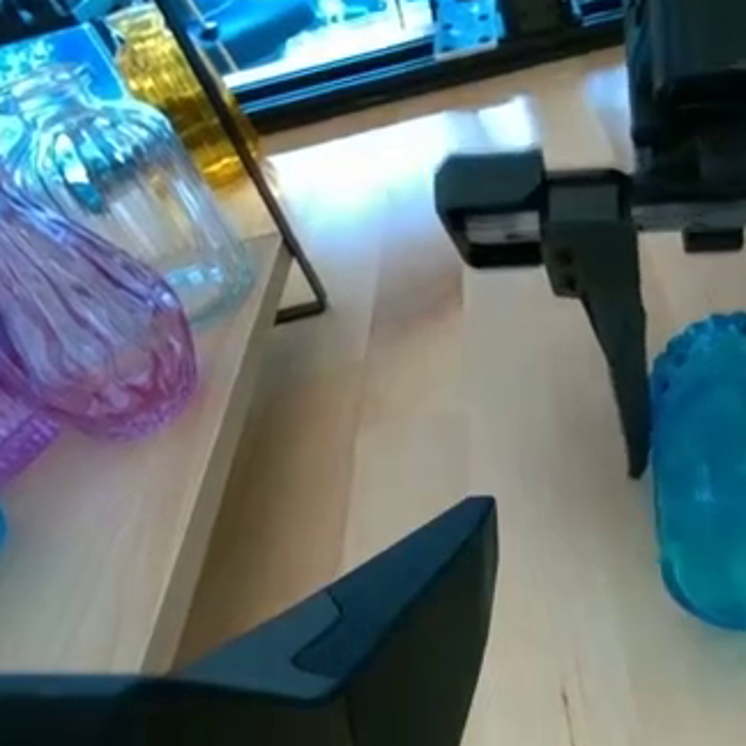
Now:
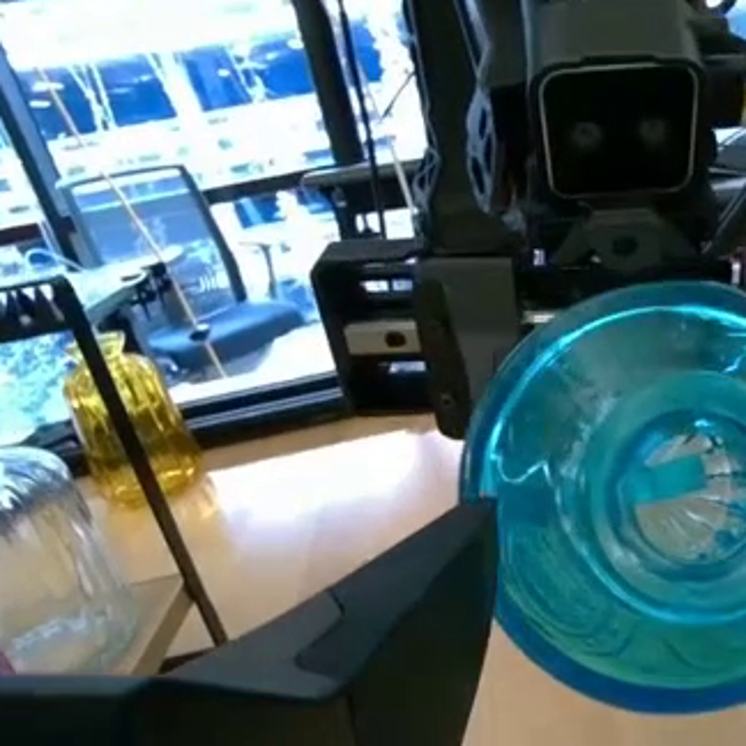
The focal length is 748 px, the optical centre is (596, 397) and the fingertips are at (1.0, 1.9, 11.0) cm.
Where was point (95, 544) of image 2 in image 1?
[208, 201]
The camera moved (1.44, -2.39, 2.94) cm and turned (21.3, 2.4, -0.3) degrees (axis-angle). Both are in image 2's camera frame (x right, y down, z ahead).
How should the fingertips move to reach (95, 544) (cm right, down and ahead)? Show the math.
Same point in image 1: (208, 201)
Lens distortion: small
Without the rotation = (208, 201) rotated by (-21.3, -2.4, 0.3) degrees = (179, 481)
Disparity in x = 179 − 95 = 84 px
Pixels from centre = 179 − 596 = -417 px
Depth = (focal length × move right − pixels from centre × move ahead) ÷ disparity = (748 × 1.44 − (-417) × 2.94) ÷ 84 = (1077.12 − (-1225.98)) ÷ 84 = 2303.1 ÷ 84 = 27.4 cm
Right of the camera ≈ -18.5 cm
Down from the camera ≈ 5.5 cm
Offset = (right, down, depth) − fingertips = (-18.5, 5.5, 27.4) − (1.0, 1.9, 11.0) = (-19.5, 3.6, 16.4) cm
Would closing now pinch that exact spot? no
